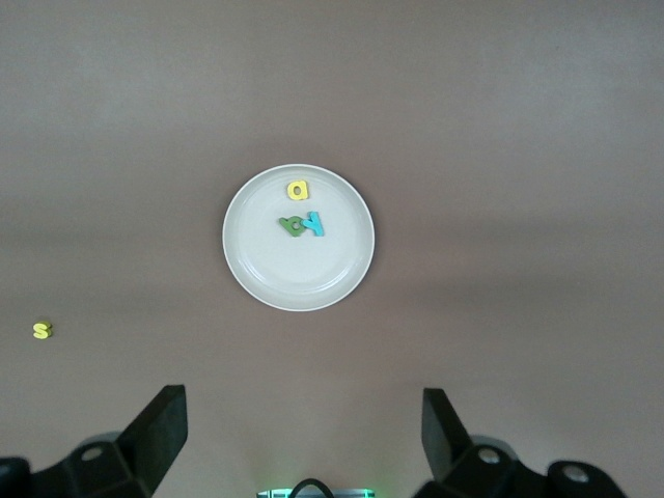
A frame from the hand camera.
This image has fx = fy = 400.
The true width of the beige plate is twenty centimetres.
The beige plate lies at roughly fifty-six centimetres from the camera.
